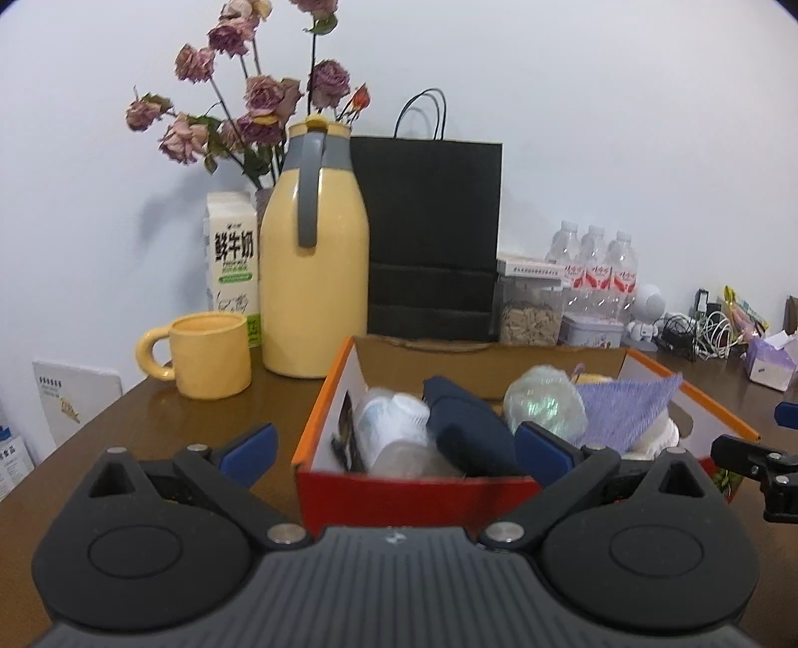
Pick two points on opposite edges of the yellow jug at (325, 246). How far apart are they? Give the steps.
Actual size ≈ 13.1 cm
Endpoints: (260, 246), (368, 246)
Apparent size = 368 − 260 = 108 px
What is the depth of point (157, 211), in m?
0.631
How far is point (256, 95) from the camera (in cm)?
38.6
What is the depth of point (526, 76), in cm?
56.2
